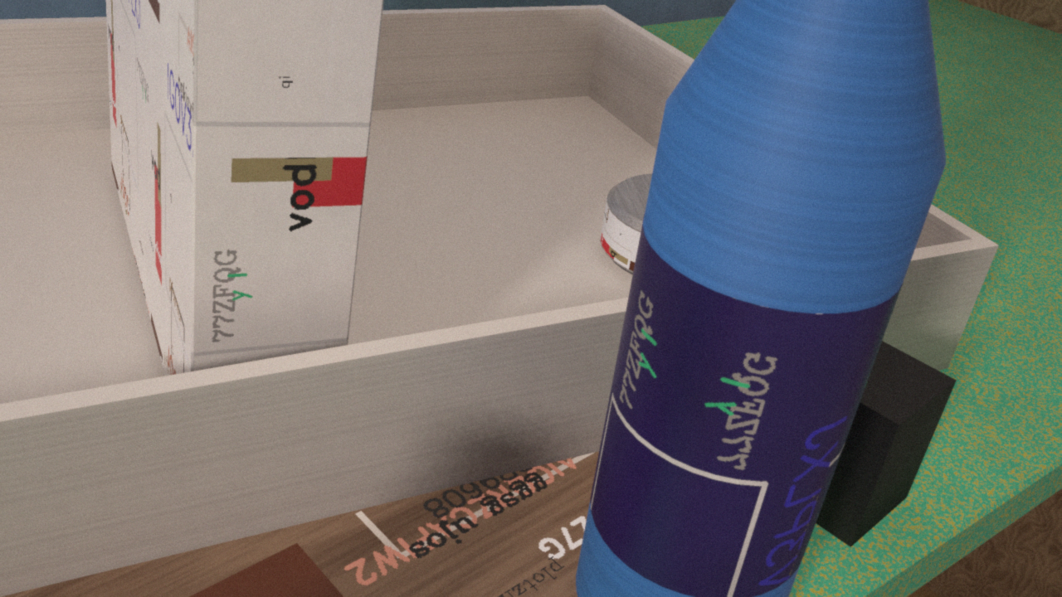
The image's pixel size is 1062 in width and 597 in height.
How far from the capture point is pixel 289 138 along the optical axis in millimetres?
325

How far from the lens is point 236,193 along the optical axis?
327 millimetres

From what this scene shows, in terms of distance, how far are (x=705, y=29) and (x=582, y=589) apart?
2.587 feet

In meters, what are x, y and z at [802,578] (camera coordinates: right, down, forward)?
(0.106, 0.109, 0.379)

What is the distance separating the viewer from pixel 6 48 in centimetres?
59.8

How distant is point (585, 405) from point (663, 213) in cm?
15.8

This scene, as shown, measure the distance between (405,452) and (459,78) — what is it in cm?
43.0

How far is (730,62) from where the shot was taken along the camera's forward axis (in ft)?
0.799

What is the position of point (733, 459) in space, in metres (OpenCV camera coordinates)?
(0.058, 0.047, 0.281)

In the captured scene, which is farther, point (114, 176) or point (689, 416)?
point (114, 176)

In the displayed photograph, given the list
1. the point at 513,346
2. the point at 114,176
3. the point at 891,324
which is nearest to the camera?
the point at 513,346

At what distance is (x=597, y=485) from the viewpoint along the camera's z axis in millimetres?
330

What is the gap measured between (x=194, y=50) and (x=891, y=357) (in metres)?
0.289

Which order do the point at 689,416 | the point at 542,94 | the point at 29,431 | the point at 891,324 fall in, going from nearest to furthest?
the point at 689,416 < the point at 29,431 < the point at 891,324 < the point at 542,94

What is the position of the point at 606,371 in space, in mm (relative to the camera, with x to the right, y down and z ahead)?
(31, 30, 402)

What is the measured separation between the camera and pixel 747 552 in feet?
0.986

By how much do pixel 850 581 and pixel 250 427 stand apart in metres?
0.236

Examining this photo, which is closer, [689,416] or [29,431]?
[689,416]

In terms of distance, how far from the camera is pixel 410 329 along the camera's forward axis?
48.8cm

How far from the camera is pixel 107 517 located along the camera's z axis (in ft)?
1.091

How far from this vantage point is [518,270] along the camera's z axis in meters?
0.549

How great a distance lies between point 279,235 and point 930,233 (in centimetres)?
33.6

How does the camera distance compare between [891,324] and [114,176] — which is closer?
[891,324]
